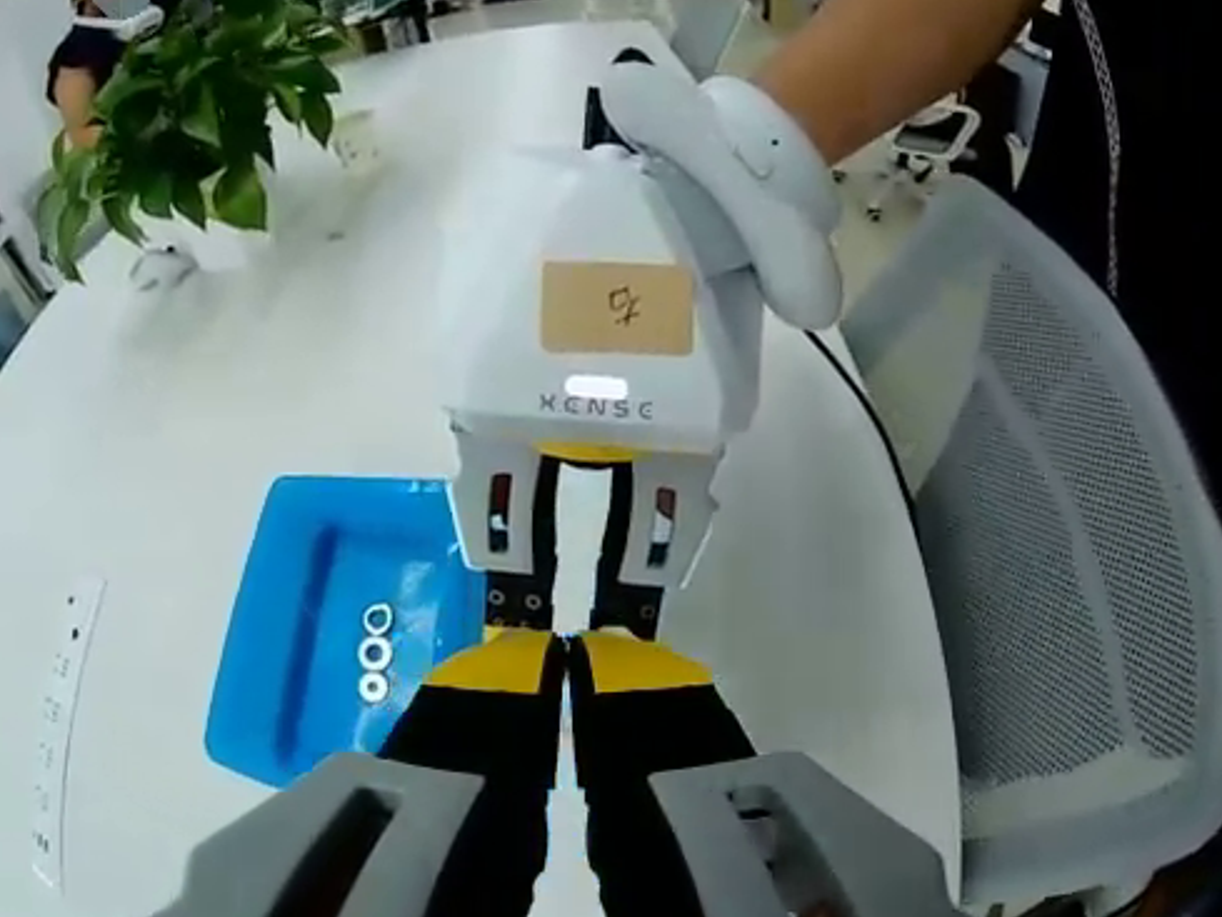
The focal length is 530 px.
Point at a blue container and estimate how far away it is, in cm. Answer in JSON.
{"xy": [361, 593], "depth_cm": 27.0}
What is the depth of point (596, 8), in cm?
398.4
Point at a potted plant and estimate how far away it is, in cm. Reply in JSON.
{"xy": [238, 53], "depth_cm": 35.6}
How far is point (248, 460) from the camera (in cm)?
34.3
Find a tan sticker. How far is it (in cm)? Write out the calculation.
Pixel: (598, 306)
Endpoints: (541, 308), (693, 308)
Span in pixels = 693 − 541 = 152 px
Physical span ≈ 2.6 cm
Depth = focal length × physical span / span in pixels = 530 × 2.6 / 152 = 9.1 cm
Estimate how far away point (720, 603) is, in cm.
25.4
